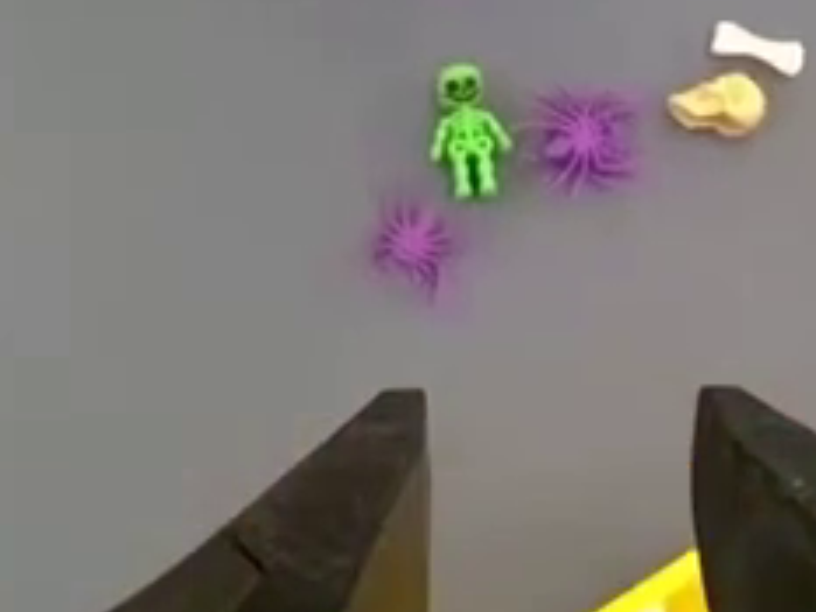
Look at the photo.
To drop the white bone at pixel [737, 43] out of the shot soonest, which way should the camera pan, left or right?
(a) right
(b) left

b

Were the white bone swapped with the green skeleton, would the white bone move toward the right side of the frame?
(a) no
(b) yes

a

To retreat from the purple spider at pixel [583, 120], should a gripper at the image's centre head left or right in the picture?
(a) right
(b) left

b

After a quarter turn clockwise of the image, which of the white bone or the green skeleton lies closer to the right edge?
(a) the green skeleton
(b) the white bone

b

